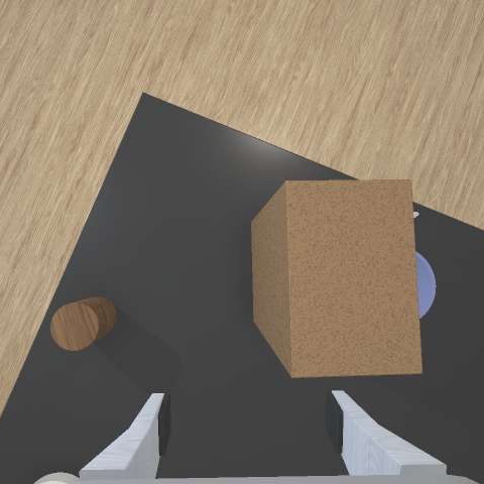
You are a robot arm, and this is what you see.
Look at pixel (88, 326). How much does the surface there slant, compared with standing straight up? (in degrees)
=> 90°
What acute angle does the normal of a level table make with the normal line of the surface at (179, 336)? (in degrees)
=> 0°
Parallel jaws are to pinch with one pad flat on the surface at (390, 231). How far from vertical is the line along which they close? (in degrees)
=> 0°
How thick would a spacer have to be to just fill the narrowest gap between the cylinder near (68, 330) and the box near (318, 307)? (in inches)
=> 7 inches
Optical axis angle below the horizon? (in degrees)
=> 84°
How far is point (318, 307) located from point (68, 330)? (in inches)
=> 11 inches
